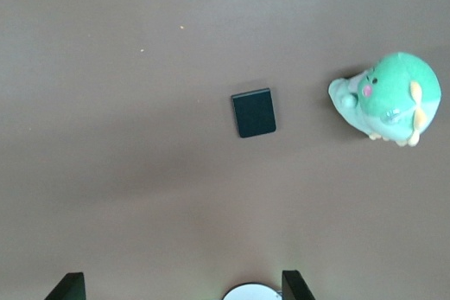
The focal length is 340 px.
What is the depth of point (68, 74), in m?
0.625
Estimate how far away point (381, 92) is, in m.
0.461
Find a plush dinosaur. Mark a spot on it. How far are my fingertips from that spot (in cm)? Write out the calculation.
Where the fingertips would meet: at (183, 277), depth ≈ 16.4 cm
Plush dinosaur: at (390, 102), depth ≈ 45.6 cm
Forward = object depth - fingertip depth = 45.6 - 16.4 = 29.2 cm
Right of the fingertips ≈ 26.5 cm
Down from the fingertips ≈ -13.3 cm
Total distance = sqrt(forward^2 + right^2 + down^2) = sqrt(29.2^2 + 26.5^2 + (-13.3)^2) = 41.6 cm
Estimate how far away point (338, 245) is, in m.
0.727
